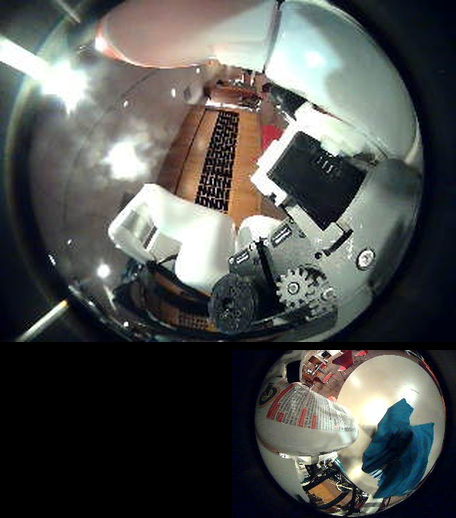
From where the picture was taken, the round white table at 379,392 is about 176 millimeters away.
Along the camera's viewing axis, the spot at 323,390 is 1913 millimeters out.
Comparing the spot at 326,395 with the spot at 356,406, the object at greater depth is the spot at 326,395.
The actual distance between the round white table at 379,392 and the spot at 323,390 is close to 2441 millimeters.
The distance from the camera to the spot at 379,402 comes out to 171 millimeters.
Seen from the camera, the spot at 366,402 lies at a depth of 194 millimeters.
The distance from the camera to the spot at 332,386 comes out to 1650 millimeters.
Measured from the camera, the spot at 328,463 is 312 millimeters away.
